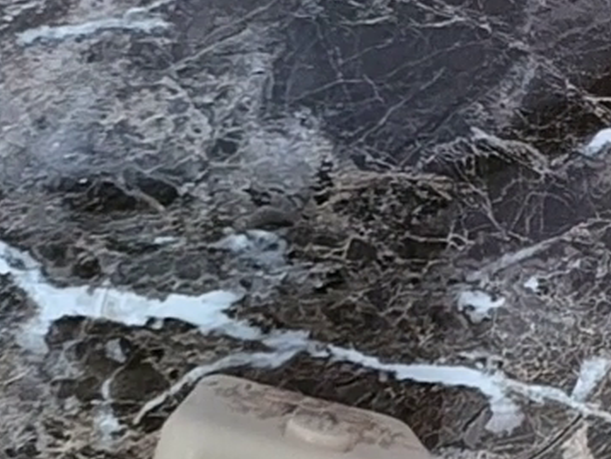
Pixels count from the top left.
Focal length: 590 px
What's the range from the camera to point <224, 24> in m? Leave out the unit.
0.159

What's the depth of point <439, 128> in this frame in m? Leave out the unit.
0.158

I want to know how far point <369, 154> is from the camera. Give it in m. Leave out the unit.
0.157

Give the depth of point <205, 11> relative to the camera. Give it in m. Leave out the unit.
0.160

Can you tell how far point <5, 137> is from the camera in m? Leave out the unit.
0.155

